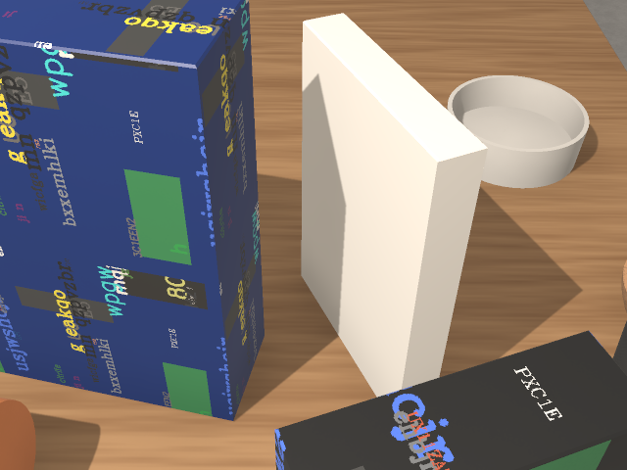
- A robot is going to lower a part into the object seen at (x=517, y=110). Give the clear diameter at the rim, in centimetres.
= 9
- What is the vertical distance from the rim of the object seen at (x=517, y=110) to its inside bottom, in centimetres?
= 2
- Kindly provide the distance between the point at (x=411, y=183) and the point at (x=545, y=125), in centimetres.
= 30
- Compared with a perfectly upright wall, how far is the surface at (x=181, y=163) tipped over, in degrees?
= 0
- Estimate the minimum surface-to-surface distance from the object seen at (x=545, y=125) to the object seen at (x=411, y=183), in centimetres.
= 13
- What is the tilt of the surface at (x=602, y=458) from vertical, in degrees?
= 0
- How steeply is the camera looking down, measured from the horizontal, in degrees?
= 42
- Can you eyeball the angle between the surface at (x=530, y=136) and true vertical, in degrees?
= 90
